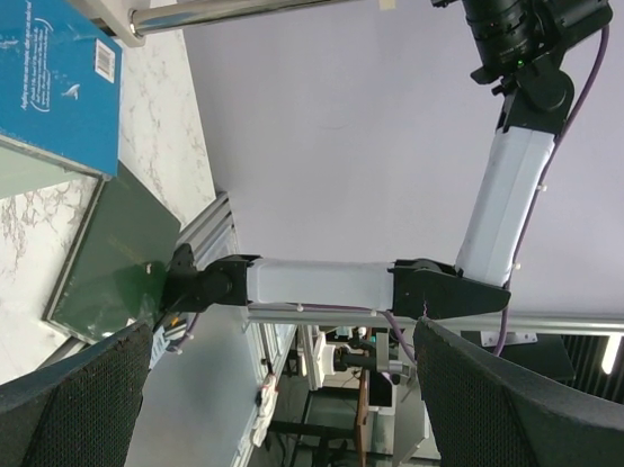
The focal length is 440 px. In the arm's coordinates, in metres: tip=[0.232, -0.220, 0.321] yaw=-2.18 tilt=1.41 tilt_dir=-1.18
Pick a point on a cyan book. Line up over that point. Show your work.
Cyan book: pixel (18, 72)
Spot straight below the gripper: left of the picture
Gap right in the picture ≈ 0.121 m
Gap up in the picture ≈ 0.202 m
Picture right, in the arm's axes = (cos(yaw), sin(yaw)) = (cos(-2.18), sin(-2.18)) = (-0.572, -0.820)
Picture up, in the arm's axes = (-sin(yaw), cos(yaw)) = (0.820, -0.572)
Move = gap right · picture right + gap up · picture up = 0.121 · (-0.572, -0.820) + 0.202 · (0.820, -0.572) = (0.096, -0.215) m
New position = tip + move = (0.232, -0.220) + (0.096, -0.215) = (0.328, -0.435) m
Distance to move = √(0.096² + (-0.215)²) = 0.235 m
Lined up before the move (within 0.02 m)? 0.235 ≥ 0.02, so no
